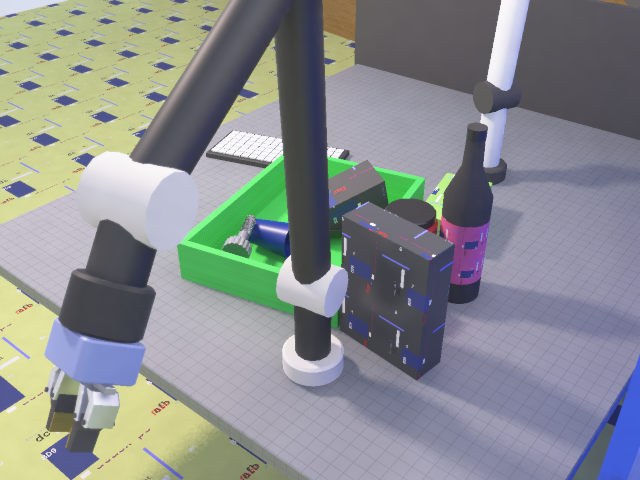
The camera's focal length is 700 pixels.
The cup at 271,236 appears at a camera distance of 1.239 m.
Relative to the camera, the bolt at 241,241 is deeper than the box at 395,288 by 0.205 m.
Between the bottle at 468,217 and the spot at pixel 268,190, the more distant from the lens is the spot at pixel 268,190.
